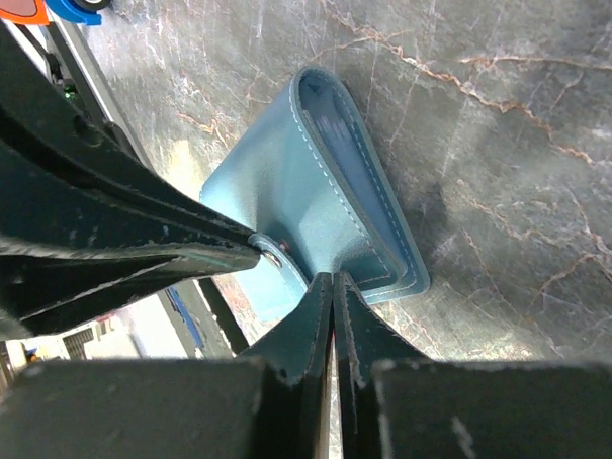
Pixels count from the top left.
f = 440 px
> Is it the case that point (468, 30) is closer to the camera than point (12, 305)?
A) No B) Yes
B
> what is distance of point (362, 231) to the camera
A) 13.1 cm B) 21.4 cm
A
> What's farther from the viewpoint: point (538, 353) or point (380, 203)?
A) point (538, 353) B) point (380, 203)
B
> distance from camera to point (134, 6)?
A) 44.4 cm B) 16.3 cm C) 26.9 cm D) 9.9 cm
C
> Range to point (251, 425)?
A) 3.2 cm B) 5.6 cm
A
